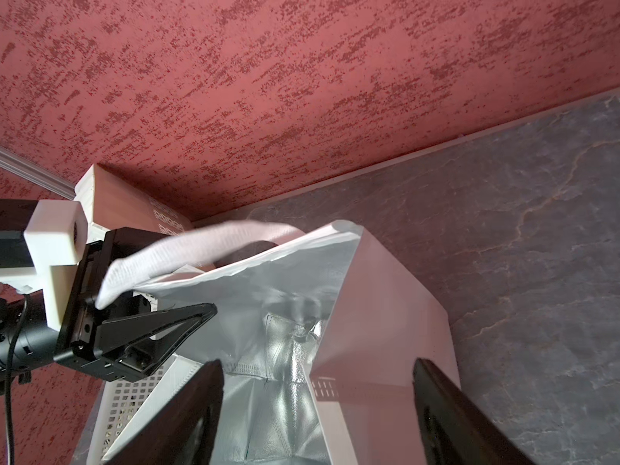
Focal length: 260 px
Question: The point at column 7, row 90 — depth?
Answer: Around 49.0 cm

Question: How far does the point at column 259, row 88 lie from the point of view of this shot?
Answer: Around 42.9 cm

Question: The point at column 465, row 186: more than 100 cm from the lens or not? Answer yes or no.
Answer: No

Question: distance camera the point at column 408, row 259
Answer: Around 40.0 cm

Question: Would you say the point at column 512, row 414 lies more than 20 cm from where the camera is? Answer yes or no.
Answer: Yes

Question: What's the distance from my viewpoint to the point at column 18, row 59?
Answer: Around 43.4 cm

